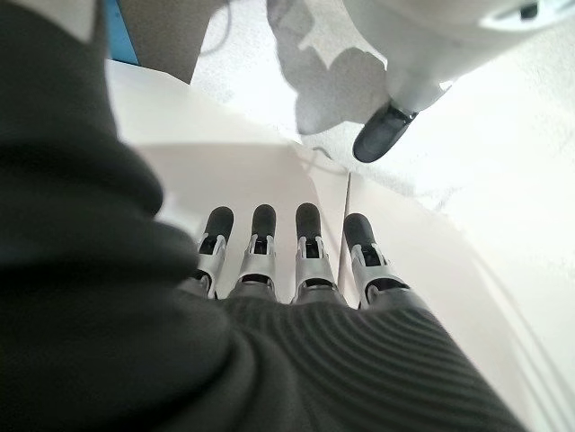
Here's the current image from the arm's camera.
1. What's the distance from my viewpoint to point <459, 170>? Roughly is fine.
0.48 meters.
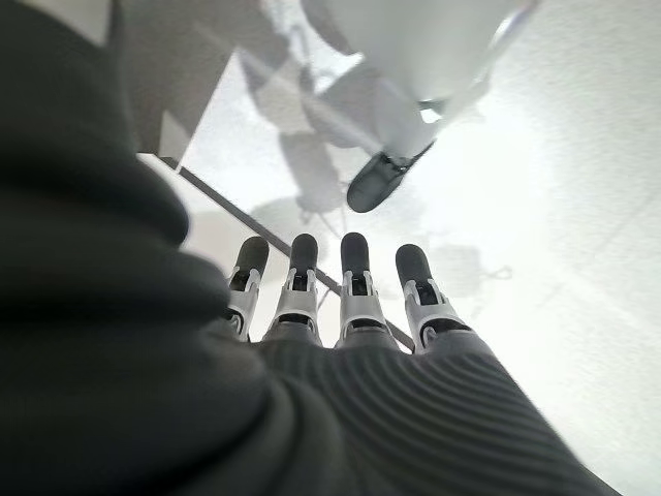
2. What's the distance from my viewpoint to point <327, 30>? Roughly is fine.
0.49 meters.
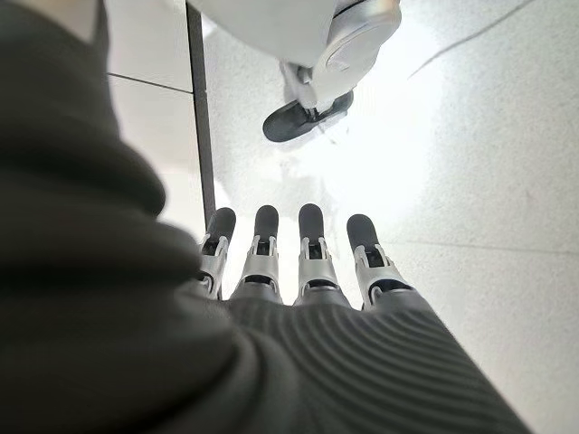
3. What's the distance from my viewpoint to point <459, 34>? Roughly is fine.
0.42 meters.
